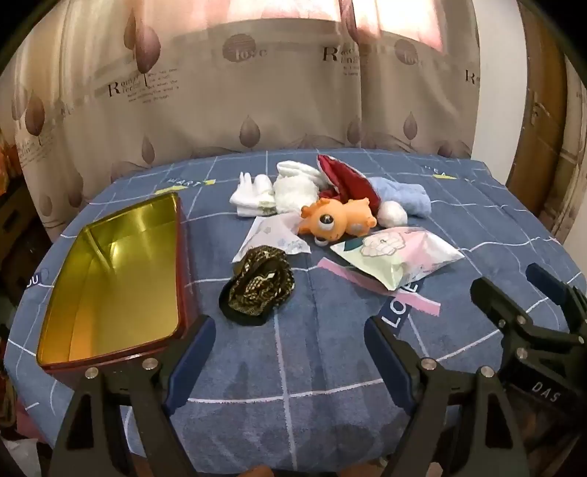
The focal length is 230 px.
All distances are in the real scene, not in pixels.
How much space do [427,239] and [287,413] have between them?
0.206 meters

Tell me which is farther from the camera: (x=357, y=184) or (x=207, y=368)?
(x=357, y=184)

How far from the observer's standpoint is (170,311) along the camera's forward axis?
18.9 cm

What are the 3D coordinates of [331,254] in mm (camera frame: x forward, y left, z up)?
(247, -42, -17)

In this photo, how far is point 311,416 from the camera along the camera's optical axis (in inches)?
4.55

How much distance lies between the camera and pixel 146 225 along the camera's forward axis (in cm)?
28.9

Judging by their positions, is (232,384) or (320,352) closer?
(232,384)

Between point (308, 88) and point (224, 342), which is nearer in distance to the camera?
point (224, 342)

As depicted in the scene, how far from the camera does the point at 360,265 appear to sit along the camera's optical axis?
211 mm

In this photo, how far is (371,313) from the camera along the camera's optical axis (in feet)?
0.604

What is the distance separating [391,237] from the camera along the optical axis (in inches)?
8.59

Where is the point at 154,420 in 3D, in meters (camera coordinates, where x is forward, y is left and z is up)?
(0.039, 0.040, -0.051)

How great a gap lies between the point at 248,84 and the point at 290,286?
1.573 feet

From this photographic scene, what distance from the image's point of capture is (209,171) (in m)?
0.456

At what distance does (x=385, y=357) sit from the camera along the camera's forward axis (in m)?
0.079

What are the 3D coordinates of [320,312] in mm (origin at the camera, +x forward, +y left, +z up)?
(187, -24, -63)

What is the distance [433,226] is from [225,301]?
0.296 meters

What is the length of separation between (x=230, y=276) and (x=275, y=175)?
0.256 metres

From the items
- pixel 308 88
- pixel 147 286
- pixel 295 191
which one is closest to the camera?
pixel 147 286

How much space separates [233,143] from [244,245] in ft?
1.270

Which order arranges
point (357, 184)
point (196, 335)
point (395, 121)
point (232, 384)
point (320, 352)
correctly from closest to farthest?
point (196, 335), point (232, 384), point (320, 352), point (357, 184), point (395, 121)

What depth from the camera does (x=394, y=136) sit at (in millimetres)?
554

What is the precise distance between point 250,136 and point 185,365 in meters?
0.548
